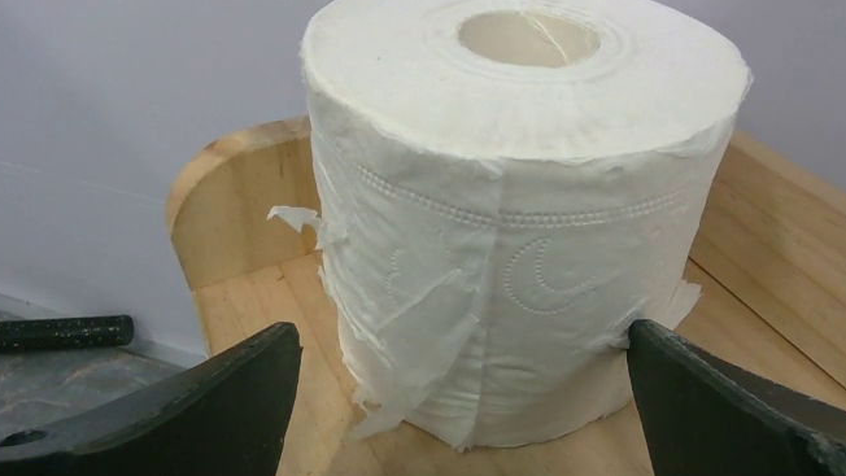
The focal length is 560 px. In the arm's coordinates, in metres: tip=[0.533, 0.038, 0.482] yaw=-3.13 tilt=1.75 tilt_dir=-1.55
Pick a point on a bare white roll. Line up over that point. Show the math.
Bare white roll: at (526, 97)
Where the gripper would land: (464, 332)
Offset right in the picture ≈ 0.007 m
Offset up in the picture ≈ 0.004 m
Picture right, in the arm's axes = (cos(yaw), sin(yaw)) = (cos(-3.13), sin(-3.13)) = (-1.000, -0.012)
Picture up, in the arm's axes = (-sin(yaw), cos(yaw)) = (0.012, -1.000)
Move = offset right * picture right + offset up * picture up = 0.007 * (-1.000, -0.012) + 0.004 * (0.012, -1.000) = (-0.007, -0.004) m
Goal = tip + move = (0.533, 0.038) + (-0.007, -0.004) = (0.526, 0.034) m
Length of the move = sqrt((-0.007)^2 + (-0.004)^2) = 0.008 m
Lined up before the move (within 0.02 m)? 0.008 < 0.02, so yes
